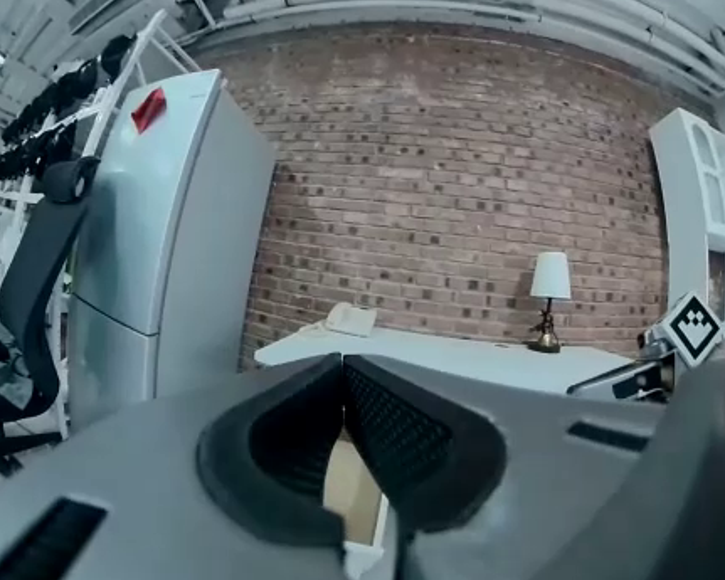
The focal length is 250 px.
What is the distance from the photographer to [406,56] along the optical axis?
1.019 metres

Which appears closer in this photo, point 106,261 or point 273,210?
point 106,261

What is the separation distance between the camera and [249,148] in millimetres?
830

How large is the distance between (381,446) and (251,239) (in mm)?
1080

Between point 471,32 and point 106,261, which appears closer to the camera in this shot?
point 106,261

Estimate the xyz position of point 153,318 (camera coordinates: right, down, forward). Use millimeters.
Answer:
(-566, 106, 578)

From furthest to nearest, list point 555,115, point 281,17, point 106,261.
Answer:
point 281,17
point 555,115
point 106,261

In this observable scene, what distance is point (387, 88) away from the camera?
3.418ft

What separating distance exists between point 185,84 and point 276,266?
0.837m

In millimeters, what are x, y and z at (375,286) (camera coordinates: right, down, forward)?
(58, -14, 1095)

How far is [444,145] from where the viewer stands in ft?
3.385

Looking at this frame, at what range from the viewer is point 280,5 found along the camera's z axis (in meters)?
0.846

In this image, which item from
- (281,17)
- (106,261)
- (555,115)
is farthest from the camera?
(281,17)

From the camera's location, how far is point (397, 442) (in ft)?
0.278

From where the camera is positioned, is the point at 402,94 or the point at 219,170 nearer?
the point at 219,170

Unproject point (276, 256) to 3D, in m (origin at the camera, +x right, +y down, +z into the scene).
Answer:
(-0.402, -0.150, 1.139)

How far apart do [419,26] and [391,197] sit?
1.170 m

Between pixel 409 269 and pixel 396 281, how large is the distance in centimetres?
7.6

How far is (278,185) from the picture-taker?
3.694 feet

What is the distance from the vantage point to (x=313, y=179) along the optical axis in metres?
1.107

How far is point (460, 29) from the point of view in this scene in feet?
3.185

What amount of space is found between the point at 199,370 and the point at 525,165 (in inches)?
63.68

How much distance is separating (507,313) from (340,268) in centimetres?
74.3
